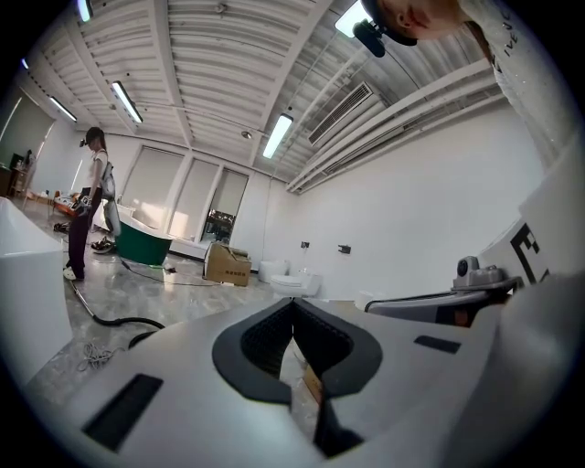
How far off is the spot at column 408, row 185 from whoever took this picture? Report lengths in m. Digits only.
1.276
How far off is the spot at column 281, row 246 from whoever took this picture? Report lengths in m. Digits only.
3.826
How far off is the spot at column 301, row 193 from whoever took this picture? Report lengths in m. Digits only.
3.824
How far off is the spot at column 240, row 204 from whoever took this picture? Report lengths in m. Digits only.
3.506
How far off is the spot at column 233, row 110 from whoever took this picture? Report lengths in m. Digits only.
1.826
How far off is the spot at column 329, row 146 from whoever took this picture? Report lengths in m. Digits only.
2.068
